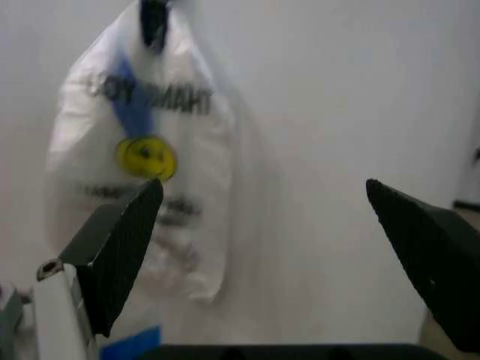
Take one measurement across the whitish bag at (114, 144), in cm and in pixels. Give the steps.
Physical size: about 30.6 cm
Edge pixels: (51, 140), (231, 154)
Size in pixels = sqrt((231 - 51)^2 + (154 - 140)^2) = 181 px
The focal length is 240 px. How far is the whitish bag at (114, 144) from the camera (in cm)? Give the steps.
Depth = focal length * physical size / size in pixels = 240 * 30.6 / 181 = 40.6 cm
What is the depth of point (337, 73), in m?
0.385
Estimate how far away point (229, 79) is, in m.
0.418
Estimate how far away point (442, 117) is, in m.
0.366
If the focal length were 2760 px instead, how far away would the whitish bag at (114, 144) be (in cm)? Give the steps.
Depth = focal length * physical size / size in pixels = 2760 * 30.6 / 181 = 466.6 cm
